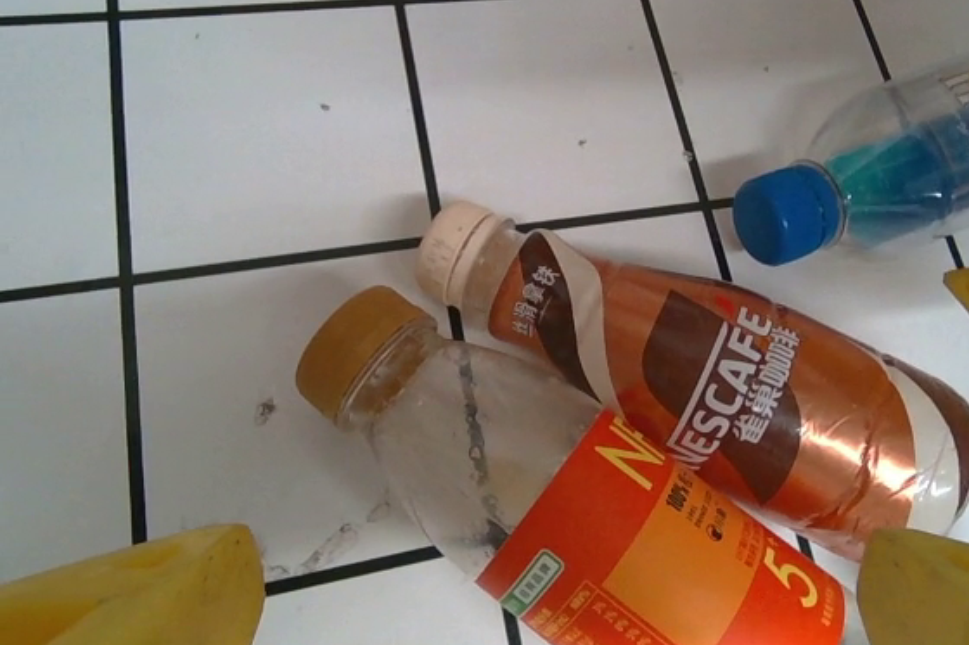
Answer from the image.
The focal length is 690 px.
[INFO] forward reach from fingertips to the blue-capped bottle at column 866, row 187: 5.9 in.
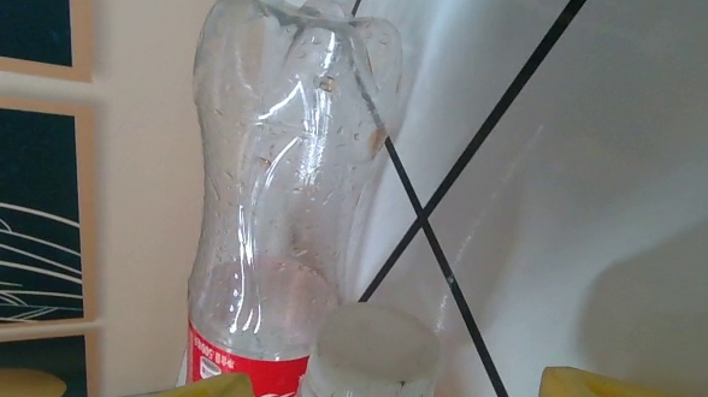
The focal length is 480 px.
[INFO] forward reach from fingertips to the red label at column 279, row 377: 2.5 in.
